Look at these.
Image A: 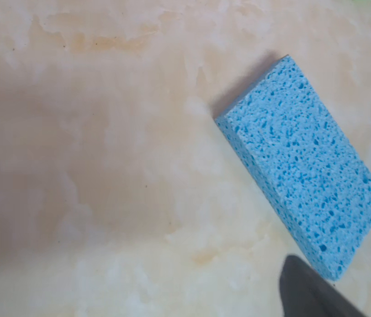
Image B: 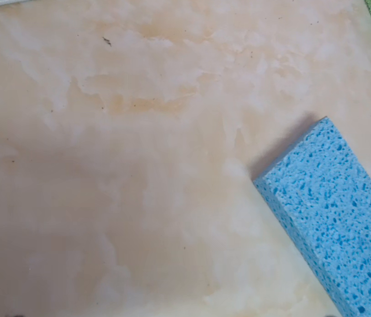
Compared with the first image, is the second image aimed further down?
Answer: no
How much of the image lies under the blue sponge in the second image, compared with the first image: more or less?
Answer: less
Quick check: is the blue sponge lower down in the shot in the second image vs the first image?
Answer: yes
